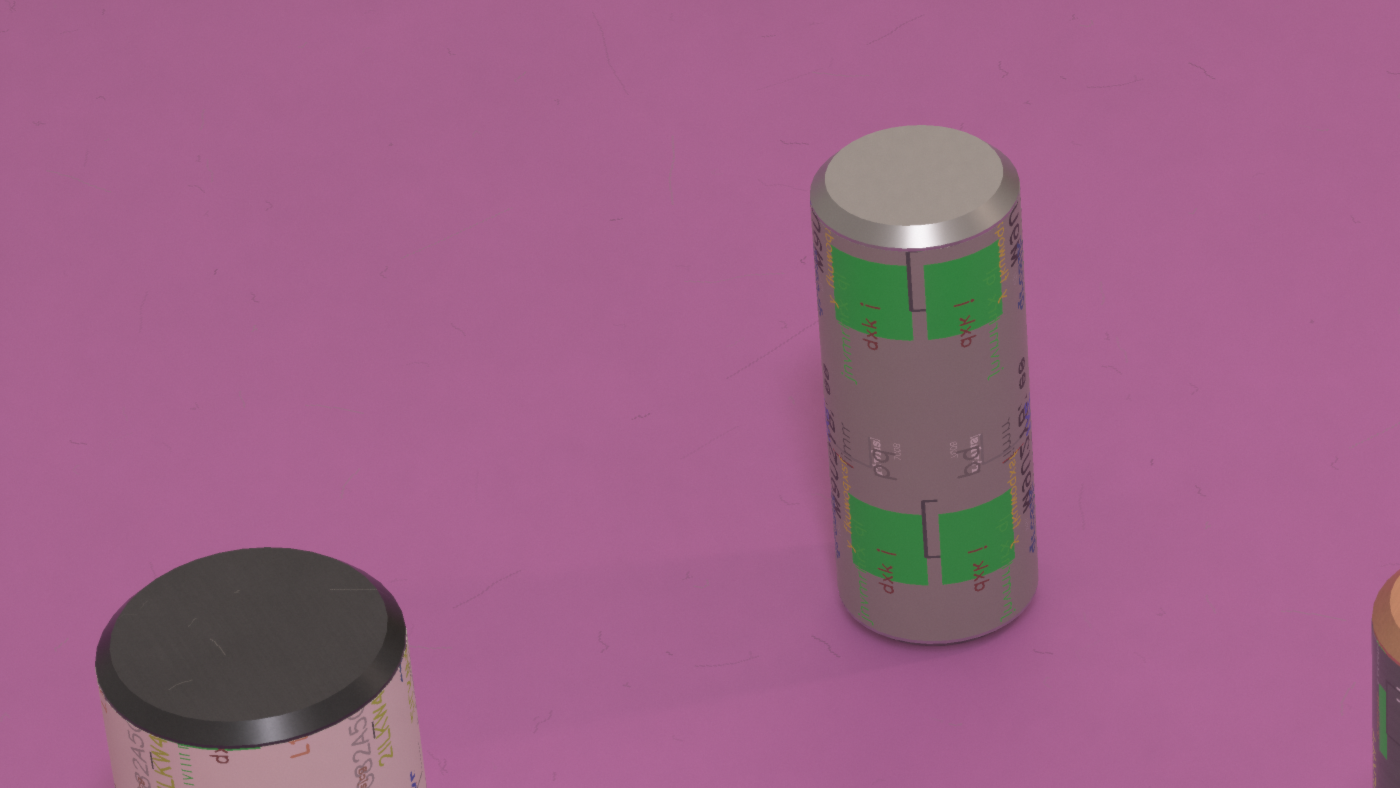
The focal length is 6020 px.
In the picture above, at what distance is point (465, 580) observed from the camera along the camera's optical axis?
1614mm

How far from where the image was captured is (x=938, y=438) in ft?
5.026

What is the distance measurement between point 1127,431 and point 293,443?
231 mm

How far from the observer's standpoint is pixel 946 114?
5.835ft

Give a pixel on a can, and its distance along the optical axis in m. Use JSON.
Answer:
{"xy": [926, 383], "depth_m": 1.522}

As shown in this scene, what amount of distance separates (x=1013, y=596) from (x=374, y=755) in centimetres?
22.5

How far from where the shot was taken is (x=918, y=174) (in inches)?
59.69

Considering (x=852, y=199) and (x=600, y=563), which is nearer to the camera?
(x=852, y=199)

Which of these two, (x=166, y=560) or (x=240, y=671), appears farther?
(x=166, y=560)

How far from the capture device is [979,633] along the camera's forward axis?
5.156ft

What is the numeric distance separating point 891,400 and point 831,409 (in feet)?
0.083

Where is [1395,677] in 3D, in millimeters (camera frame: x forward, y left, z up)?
(1357, -157, -64)

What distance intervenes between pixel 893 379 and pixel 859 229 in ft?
0.143

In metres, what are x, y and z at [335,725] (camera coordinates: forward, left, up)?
(1.401, 0.085, -0.077)

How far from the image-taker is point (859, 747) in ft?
5.072

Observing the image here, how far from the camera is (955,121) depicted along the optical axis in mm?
1775

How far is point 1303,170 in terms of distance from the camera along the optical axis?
5.715 ft

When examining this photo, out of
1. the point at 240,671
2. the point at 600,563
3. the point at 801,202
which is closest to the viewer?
the point at 240,671
